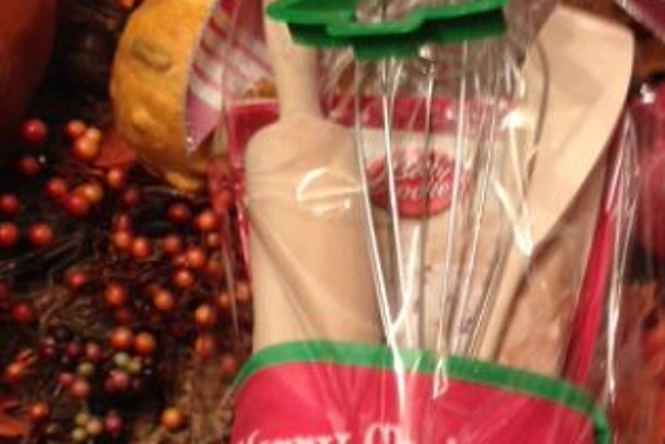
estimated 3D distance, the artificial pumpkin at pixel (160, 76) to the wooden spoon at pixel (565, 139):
0.18 m.
